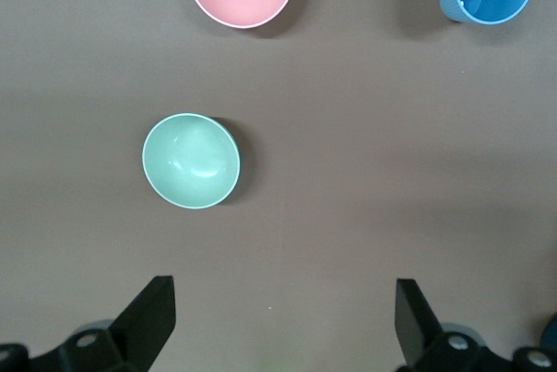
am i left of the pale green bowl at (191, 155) Nope
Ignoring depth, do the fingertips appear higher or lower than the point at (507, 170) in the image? Lower
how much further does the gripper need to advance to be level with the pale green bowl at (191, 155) 0.401 metres
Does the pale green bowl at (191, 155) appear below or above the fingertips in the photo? Above
